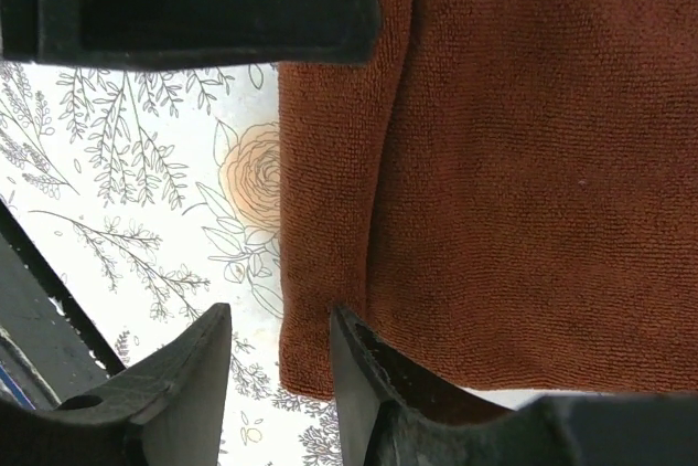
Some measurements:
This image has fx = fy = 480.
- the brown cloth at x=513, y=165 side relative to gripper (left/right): right
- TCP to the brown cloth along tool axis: 2.5 cm
